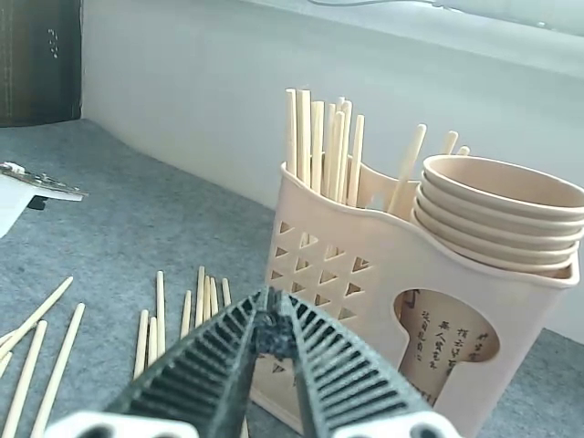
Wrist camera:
Q: What is the direct line distance between the basket at (364, 275) and the point at (567, 337)?
A: 34.6 cm
Q: what is distance of the basket at (364, 275) to the camera
A: 20.3 cm
Q: Checking: how far is the point at (34, 241) from my camera right now?
A: 37.5 cm
Q: Work out which of the point at (10, 413) and the point at (45, 151) is closer to the camera.
A: The point at (10, 413)
